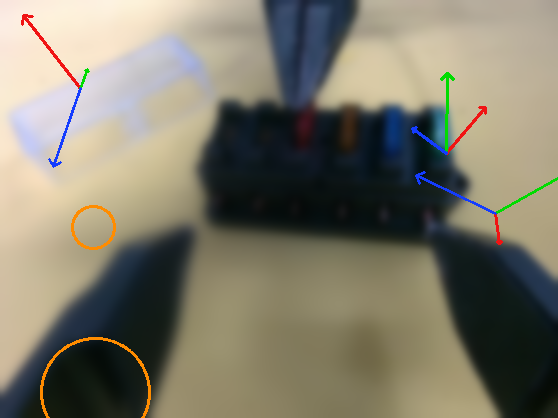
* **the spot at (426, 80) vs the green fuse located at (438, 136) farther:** the spot at (426, 80)
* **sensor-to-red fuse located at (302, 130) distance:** 13 centimetres
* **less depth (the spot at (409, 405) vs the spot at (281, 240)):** the spot at (409, 405)
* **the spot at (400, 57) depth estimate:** 20 centimetres
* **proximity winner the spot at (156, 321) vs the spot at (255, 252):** the spot at (156, 321)
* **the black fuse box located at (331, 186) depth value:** 13 centimetres
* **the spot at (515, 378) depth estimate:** 6 centimetres
